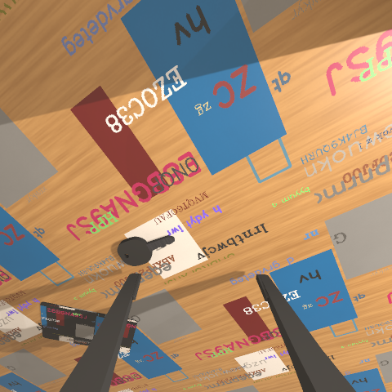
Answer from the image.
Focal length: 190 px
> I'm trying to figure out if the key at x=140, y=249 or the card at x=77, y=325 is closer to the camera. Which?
the key
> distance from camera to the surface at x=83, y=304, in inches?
around 6.5 in
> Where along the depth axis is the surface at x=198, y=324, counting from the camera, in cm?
around 17.7 cm
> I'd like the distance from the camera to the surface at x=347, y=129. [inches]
around 4.3 in
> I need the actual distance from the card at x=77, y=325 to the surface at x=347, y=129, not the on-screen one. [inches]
around 10.1 in
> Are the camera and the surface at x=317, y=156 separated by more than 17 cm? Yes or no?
no
